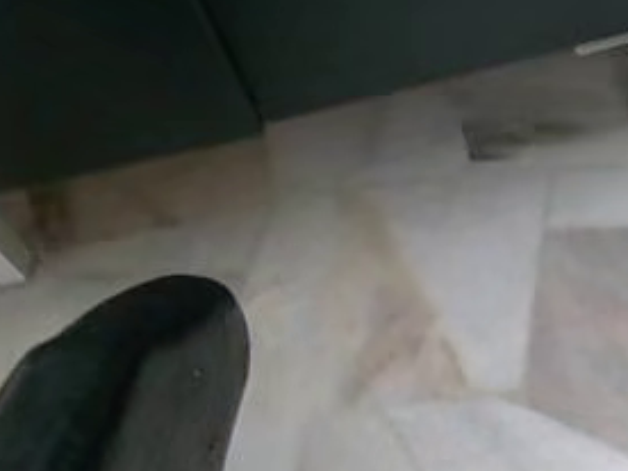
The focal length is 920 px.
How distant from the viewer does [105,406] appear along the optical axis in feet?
0.223

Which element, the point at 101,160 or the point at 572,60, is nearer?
the point at 101,160

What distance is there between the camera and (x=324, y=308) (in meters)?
0.927

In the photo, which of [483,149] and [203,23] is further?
[483,149]

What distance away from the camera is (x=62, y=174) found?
845 millimetres

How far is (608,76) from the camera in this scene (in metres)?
0.987

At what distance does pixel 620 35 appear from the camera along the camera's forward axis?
71.9cm

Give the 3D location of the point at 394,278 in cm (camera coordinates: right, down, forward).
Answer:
(8.3, 4.4, 92.0)

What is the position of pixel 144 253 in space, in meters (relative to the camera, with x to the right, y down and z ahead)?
(-0.179, 0.023, 1.046)

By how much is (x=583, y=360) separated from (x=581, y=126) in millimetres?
281

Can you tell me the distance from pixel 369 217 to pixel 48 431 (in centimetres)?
91.6

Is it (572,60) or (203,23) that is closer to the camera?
(203,23)

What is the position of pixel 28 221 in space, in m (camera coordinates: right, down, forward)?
(-0.322, -0.012, 1.133)

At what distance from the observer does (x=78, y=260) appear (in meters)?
1.072

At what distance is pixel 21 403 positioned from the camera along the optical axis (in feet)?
0.222

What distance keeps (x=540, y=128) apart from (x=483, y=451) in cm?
37.2

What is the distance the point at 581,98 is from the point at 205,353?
3.138 feet

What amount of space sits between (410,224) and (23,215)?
472 millimetres

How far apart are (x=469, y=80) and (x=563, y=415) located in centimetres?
43.3

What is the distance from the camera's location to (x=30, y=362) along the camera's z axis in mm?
72

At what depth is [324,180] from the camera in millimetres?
1027
